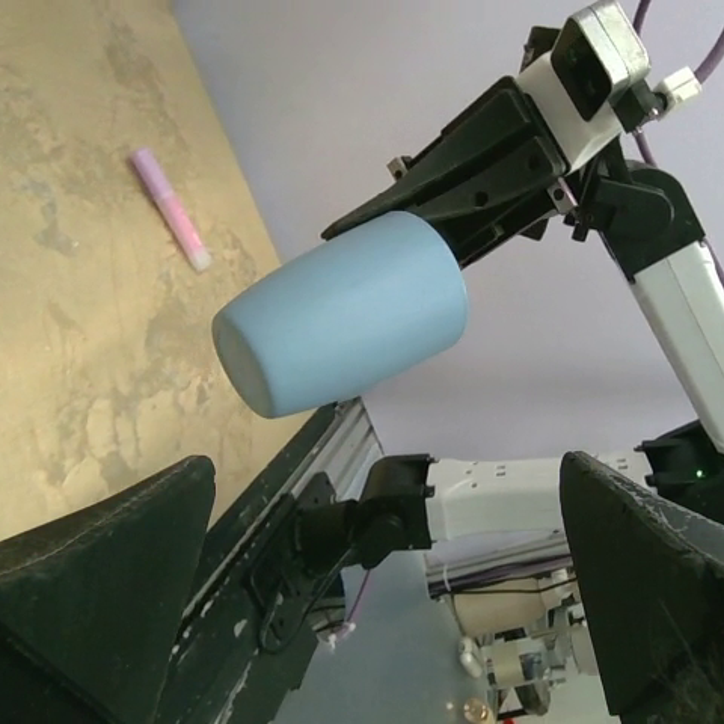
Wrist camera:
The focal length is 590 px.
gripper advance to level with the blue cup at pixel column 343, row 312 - 0.109 m
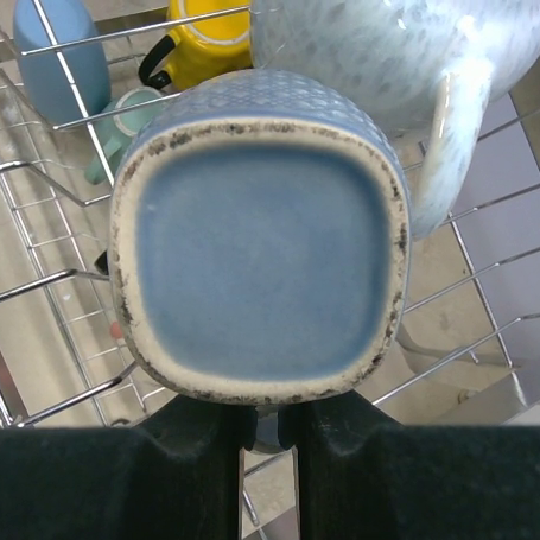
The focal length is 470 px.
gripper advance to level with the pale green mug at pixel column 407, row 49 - 0.044 m
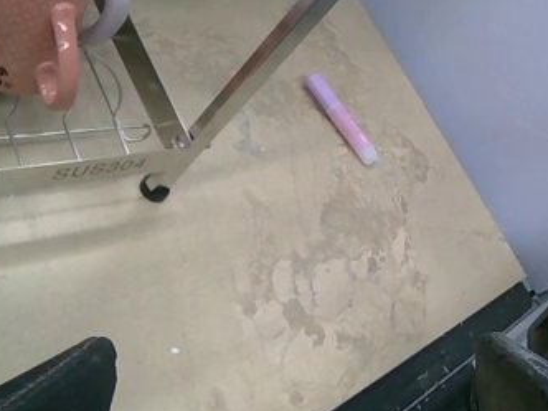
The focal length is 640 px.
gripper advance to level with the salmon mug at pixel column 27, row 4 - 0.266 m
